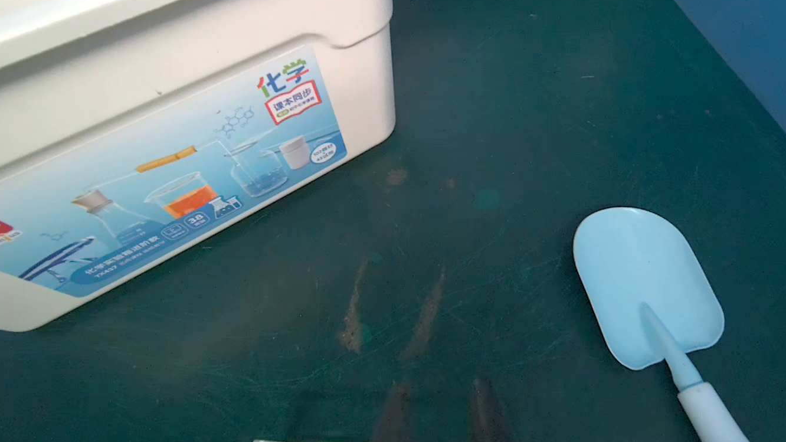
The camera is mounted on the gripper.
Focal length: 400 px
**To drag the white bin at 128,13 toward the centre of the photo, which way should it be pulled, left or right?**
Right.

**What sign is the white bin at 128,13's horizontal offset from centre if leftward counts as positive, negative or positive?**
Positive.

